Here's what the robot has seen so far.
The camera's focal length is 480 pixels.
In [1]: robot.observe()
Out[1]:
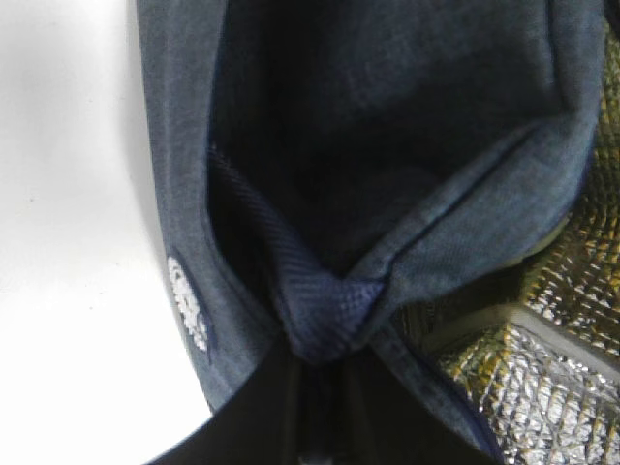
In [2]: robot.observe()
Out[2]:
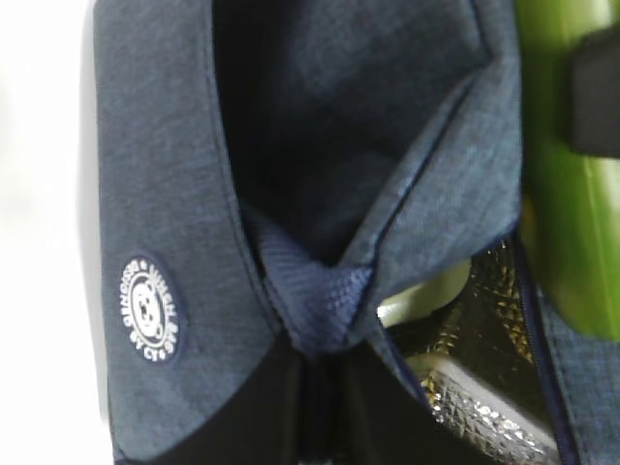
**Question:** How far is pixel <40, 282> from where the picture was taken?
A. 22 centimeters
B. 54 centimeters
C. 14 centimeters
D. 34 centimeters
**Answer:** A.

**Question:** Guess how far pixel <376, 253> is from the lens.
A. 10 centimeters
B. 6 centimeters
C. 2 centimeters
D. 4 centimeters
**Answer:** A.

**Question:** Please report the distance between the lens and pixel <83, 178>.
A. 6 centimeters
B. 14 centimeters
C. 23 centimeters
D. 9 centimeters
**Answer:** C.

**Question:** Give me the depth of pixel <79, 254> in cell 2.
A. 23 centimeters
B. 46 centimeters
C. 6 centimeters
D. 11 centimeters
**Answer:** A.

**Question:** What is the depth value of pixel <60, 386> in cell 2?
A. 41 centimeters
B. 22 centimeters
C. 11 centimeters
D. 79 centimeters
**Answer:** B.

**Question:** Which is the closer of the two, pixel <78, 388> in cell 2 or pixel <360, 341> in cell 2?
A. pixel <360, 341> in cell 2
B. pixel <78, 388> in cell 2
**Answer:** A.

